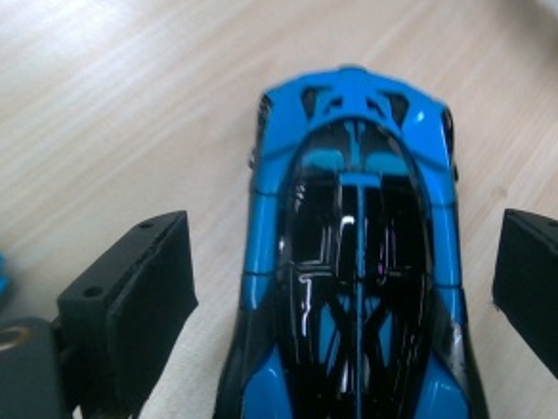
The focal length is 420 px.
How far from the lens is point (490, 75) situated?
0.581 ft

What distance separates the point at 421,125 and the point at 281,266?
71 mm

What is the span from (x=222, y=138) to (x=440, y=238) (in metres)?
0.091

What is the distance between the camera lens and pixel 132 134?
167 mm

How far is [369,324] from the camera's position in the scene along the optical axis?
101 millimetres

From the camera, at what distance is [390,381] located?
9.5 centimetres

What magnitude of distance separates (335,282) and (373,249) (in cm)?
1.4

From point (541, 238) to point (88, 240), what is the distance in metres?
0.137

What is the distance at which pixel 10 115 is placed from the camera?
173 millimetres

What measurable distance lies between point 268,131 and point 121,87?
0.081 m

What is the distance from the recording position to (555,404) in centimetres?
12.0

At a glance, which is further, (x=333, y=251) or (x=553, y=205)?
(x=553, y=205)

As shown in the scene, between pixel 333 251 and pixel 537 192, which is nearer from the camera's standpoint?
pixel 333 251

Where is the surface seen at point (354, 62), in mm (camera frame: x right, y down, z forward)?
(34, -65, 182)

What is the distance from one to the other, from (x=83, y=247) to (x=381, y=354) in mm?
106

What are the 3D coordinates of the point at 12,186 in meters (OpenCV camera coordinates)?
(-0.098, -0.008, 0.158)

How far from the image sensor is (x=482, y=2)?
0.198 m

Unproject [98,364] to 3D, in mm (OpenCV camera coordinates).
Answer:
(-27, 23, 63)

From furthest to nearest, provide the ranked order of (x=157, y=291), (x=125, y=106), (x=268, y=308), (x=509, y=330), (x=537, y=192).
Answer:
(x=125, y=106), (x=537, y=192), (x=509, y=330), (x=268, y=308), (x=157, y=291)

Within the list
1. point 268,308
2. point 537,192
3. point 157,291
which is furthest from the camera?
point 537,192

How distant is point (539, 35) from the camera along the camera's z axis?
0.615 ft

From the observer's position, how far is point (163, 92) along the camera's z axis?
17.6 cm

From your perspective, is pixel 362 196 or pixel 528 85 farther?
pixel 528 85
